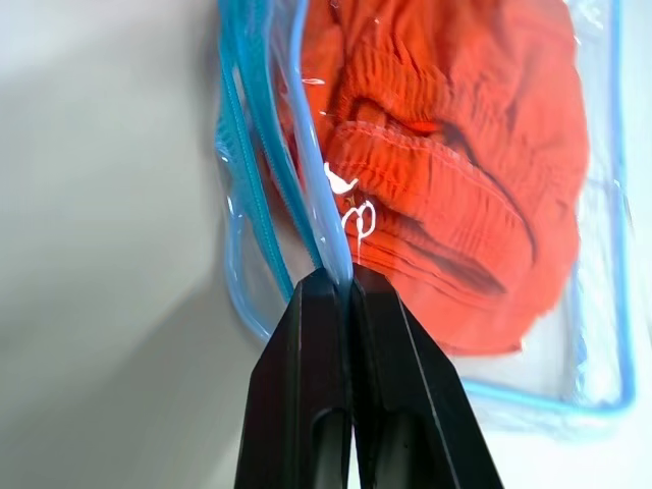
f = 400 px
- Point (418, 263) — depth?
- 130 millimeters
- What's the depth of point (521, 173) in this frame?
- 151 millimeters
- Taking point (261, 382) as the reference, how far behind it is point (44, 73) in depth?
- 37 millimeters
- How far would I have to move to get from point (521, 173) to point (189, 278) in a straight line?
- 124 millimeters
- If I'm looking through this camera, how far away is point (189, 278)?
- 105 millimeters
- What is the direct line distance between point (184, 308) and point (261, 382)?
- 48 millimeters
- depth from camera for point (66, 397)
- 88 millimeters
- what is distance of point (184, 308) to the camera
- 103 millimeters
